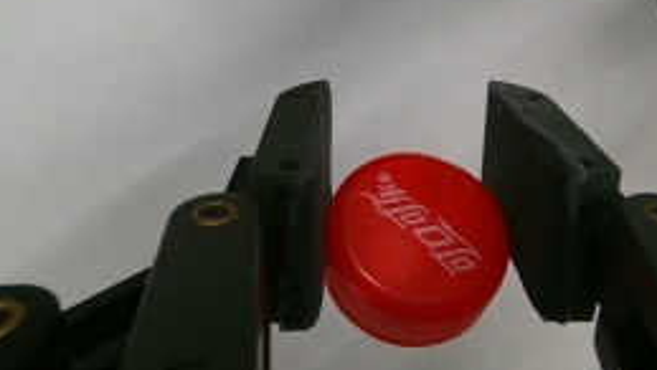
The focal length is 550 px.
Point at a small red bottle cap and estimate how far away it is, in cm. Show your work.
Pixel: (417, 239)
Opposite edges: (417, 155), (417, 345)
Apparent span = 345 - 155 = 190 px
Actual span ≈ 2.8 cm
Distance from the camera = focal length * actual span / apparent span = 550 * 2.8 / 190 = 8.1 cm
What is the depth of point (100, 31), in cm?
15.9
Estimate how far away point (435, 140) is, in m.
0.166
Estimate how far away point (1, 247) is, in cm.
13.2
